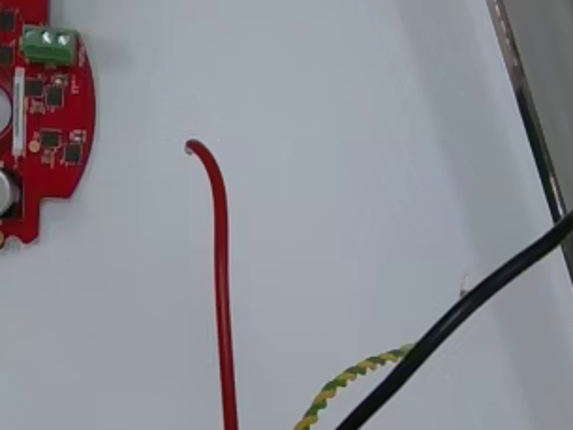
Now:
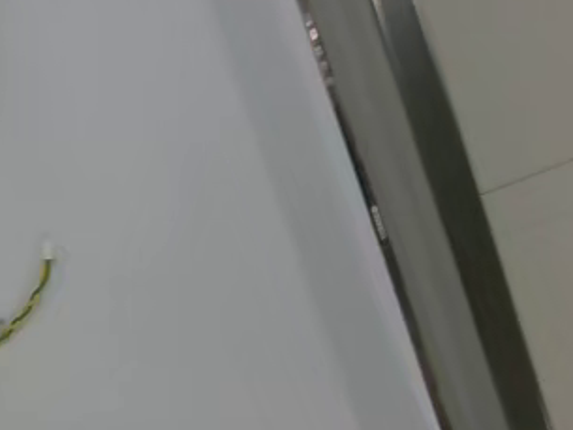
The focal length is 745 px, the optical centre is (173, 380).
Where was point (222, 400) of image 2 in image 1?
[404, 418]
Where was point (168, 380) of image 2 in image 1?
[351, 396]
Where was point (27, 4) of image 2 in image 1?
[230, 40]
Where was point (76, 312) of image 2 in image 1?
[265, 330]
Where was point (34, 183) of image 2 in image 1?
[230, 207]
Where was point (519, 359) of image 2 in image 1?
out of view
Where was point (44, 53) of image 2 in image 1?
[244, 85]
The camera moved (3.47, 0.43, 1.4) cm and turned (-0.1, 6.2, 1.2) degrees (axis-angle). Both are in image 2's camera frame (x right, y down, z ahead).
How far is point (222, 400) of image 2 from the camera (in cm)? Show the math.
Same point in image 1: (404, 418)
Lens distortion: small
Without the rotation = (404, 418) rotated by (0.1, -6.2, -1.2) degrees = (319, 412)
Shift in x = 319 − 222 = 97 px
Pixels from centre = 319 − 173 = 146 px
Depth = (focal length × move right − pixels from centre × move ahead) ÷ shift = (745 × 3.47 − 146 × 1.4) ÷ 97 = (2585.15 − 204.4) ÷ 97 = 2380.75 ÷ 97 = 24.5 cm
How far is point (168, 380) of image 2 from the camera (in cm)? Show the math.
Same point in image 1: (351, 396)
Lens distortion: small
Without the rotation = (351, 396) rotated by (0.1, -6.2, -1.2) degrees = (268, 392)
Shift in x = 268 − 168 = 100 px
Pixels from centre = 268 − 173 = 95 px
Depth = (focal length × move right − pixels from centre × move ahead) ÷ shift = (745 × 3.47 − 95 × 1.4) ÷ 100 = (2585.15 − 133) ÷ 100 = 2452.15 ÷ 100 = 24.5 cm
